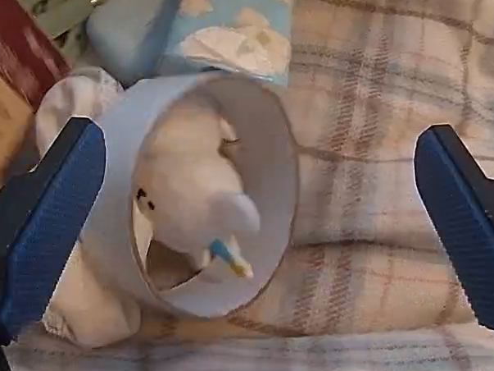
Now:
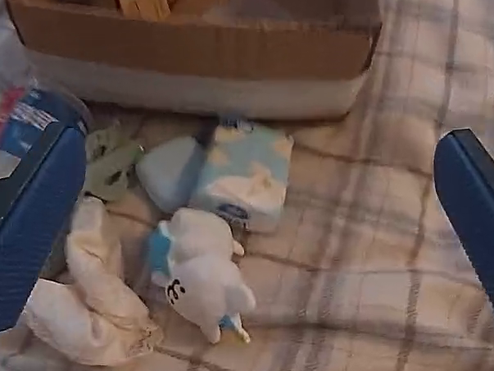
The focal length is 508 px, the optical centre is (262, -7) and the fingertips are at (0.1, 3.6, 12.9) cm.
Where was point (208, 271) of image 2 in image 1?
[190, 179]
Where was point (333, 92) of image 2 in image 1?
out of view
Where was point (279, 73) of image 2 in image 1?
out of view
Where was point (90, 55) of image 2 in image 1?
out of view
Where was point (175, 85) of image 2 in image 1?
out of view
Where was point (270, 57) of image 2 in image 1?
out of view
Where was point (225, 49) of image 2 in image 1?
out of view
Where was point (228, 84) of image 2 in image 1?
out of view
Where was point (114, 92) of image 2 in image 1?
out of view
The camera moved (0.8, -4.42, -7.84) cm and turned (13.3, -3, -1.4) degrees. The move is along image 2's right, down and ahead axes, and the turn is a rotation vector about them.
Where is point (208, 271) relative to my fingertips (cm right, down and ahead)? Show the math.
Same point in image 1: (190, 179)
Lens distortion: too large to triangulate
Depth by eye ≈ 22.1 cm
Right of the camera ≈ -2.6 cm
Down from the camera ≈ 13.6 cm
From the fingertips = (right, down, depth) - fingertips = (-2.6, 13.6, 22.1) - (0.1, 3.6, 12.9) = (-2.7, 10.0, 9.2) cm
Between the fingers? no
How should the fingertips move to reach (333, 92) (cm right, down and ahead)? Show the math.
Same point in image 1: out of view, so can't triangulate
Depth by eye ≈ 30.3 cm
Right of the camera = (x - centre x) * depth / focal length = (333 - 262) * 30.3 / 508 = 4.2 cm
Down from the camera = (y - centre y) * depth / focal length = (92 - (-7)) * 30.3 / 508 = 5.9 cm
From the fingertips = (right, down, depth) - fingertips = (4.2, 5.9, 30.3) - (0.1, 3.6, 12.9) = (4.1, 2.3, 17.4) cm
Between the fingers? no
